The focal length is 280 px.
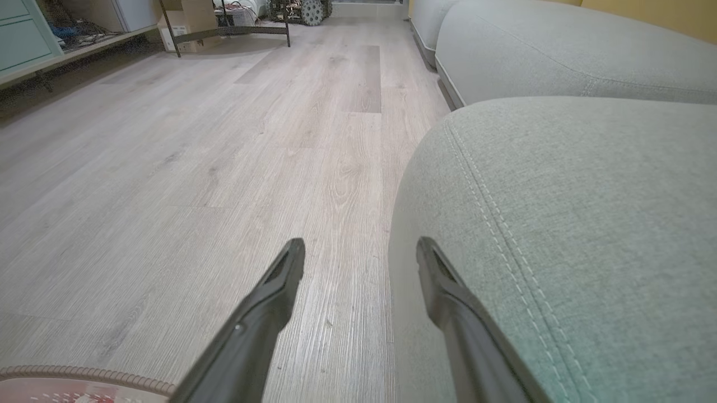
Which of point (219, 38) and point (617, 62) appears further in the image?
point (219, 38)

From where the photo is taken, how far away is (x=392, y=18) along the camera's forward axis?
120.25 inches

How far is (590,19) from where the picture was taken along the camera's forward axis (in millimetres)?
731

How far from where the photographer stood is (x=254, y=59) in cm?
180.1

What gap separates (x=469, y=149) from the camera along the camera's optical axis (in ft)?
0.851

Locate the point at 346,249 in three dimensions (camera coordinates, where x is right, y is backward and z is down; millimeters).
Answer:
(-25, -612, 104)

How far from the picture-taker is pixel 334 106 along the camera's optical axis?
121.3cm

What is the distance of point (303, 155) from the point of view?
0.907 metres

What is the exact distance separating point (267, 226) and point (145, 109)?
0.991 m

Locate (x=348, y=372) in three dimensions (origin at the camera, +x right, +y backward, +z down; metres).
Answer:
(-0.015, -0.430, 0.261)

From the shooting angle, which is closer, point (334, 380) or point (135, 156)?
point (334, 380)

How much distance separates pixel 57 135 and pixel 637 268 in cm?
159.4

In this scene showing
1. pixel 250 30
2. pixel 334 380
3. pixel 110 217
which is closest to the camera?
pixel 334 380

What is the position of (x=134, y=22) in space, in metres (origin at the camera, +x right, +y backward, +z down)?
(-1.362, -1.650, -1.104)

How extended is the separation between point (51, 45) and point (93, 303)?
1.446 m

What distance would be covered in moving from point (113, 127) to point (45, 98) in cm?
71.5

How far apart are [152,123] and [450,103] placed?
4.027 ft

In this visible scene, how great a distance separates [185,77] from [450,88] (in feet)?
4.578

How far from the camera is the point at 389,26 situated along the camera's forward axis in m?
2.724

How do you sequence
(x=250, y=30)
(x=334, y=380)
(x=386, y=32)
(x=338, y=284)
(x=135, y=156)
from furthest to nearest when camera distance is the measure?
(x=386, y=32), (x=250, y=30), (x=135, y=156), (x=338, y=284), (x=334, y=380)

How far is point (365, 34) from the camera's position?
238.5 centimetres

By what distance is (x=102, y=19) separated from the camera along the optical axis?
1.568 meters

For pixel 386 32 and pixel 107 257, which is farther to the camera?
pixel 386 32
